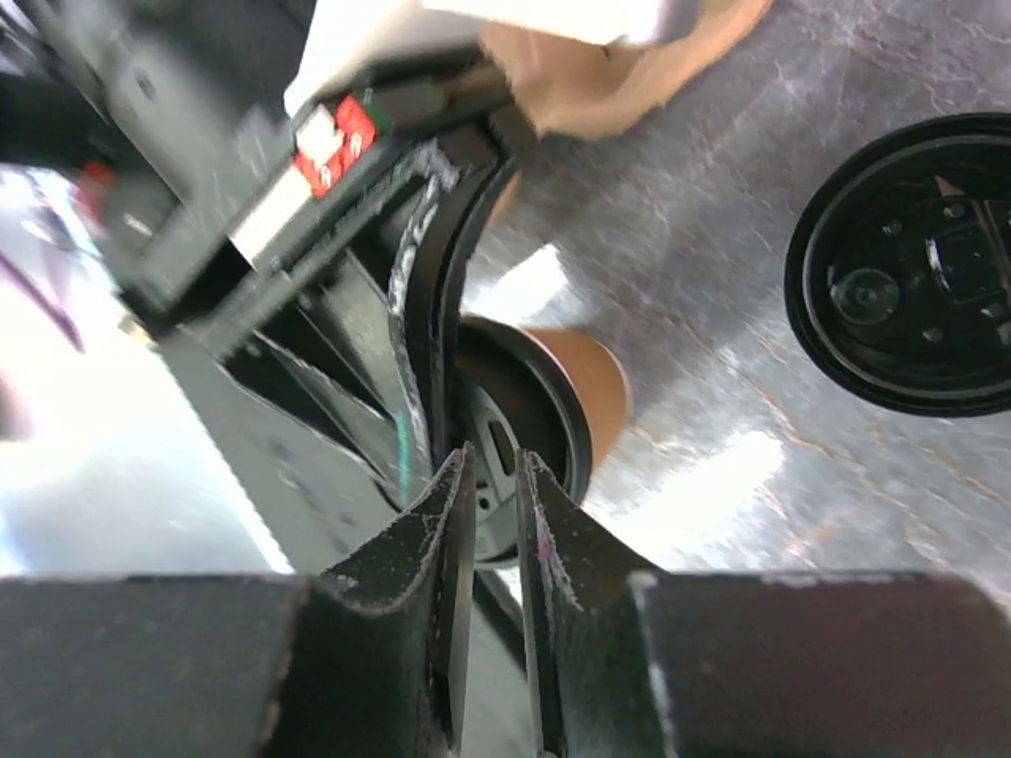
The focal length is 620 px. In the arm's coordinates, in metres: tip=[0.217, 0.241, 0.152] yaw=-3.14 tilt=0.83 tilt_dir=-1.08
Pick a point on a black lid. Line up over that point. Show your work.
Black lid: at (896, 288)
Going straight down, the gripper lands at: (563, 427)
Offset right in the picture: about 0.091 m
Offset up in the picture: about 0.042 m
Picture right, in the arm's axes = (cos(yaw), sin(yaw)) = (cos(-3.14), sin(-3.14)) = (-1.000, -0.002)
Picture up, in the arm's axes = (-sin(yaw), cos(yaw)) = (0.002, -1.000)
Move = offset right * picture right + offset up * picture up = 0.091 * (-1.000, -0.002) + 0.042 * (0.002, -1.000) = (-0.091, -0.042) m
Goal = tip + move = (0.217, 0.241) + (-0.091, -0.042) = (0.126, 0.199) m
Distance to move = sqrt((-0.091)^2 + (-0.042)^2) = 0.100 m
Lined up already (within 0.02 m)? 0.100 >= 0.02, so no
